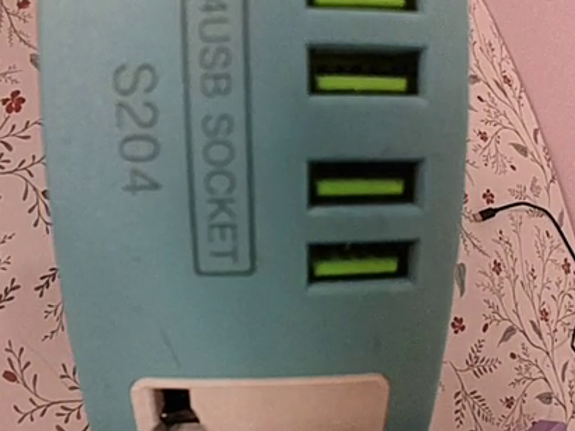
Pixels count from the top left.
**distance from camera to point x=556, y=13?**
around 478 mm

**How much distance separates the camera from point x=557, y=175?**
around 533 mm

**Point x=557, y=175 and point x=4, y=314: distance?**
around 599 mm

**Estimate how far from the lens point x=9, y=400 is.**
around 269 mm

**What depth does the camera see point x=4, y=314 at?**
around 283 mm

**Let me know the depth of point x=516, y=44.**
around 544 mm

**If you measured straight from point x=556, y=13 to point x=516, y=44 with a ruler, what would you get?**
around 74 mm

